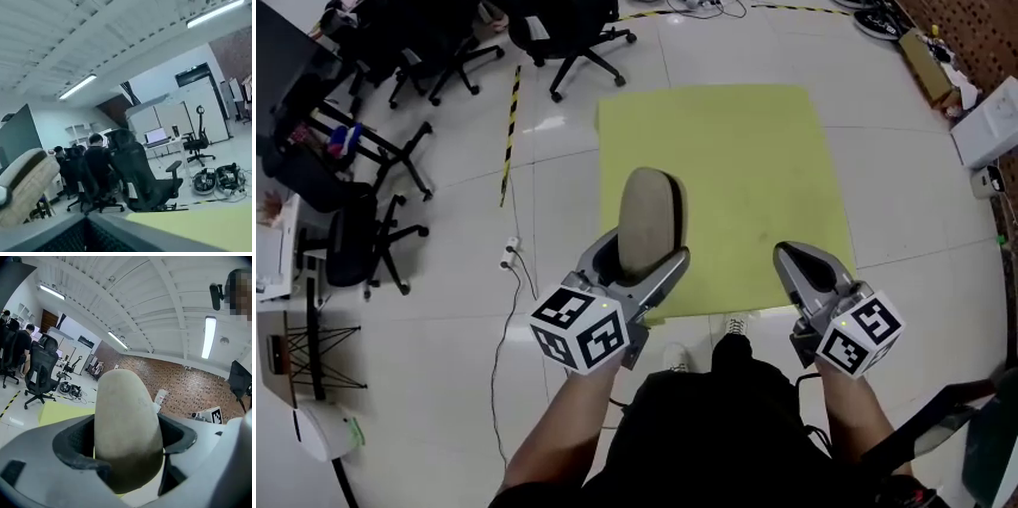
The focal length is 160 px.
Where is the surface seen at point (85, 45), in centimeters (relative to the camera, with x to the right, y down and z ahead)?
(-73.5, -159.0, 286.5)

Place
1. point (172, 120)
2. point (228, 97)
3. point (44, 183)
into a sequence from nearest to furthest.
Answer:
1. point (44, 183)
2. point (172, 120)
3. point (228, 97)

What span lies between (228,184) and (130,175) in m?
1.330

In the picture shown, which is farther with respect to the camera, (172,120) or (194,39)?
(172,120)

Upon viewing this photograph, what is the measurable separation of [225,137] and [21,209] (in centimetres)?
506.8

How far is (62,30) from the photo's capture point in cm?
216.6

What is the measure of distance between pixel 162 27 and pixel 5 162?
395.8 cm

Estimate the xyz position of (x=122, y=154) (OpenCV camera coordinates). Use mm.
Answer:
(-28, 253, 1386)

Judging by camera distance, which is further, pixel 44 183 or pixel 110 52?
pixel 110 52

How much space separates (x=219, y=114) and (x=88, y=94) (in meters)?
3.748

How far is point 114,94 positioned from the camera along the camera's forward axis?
15.313 feet

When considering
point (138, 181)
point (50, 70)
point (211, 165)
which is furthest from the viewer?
point (50, 70)

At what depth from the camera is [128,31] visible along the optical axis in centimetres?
299.5

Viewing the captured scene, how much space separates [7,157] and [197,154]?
11.331 ft

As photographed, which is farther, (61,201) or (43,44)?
(61,201)

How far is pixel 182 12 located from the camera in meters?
2.853

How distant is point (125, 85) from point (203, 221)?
15.397ft

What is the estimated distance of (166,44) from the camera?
3.723m

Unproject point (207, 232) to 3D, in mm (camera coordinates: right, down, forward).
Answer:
(258, 308, 410)

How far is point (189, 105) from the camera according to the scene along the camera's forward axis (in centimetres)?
460.7

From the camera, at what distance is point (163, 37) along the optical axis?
3380 millimetres

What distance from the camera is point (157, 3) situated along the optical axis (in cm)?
240.4

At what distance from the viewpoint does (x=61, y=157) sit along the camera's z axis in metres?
2.404
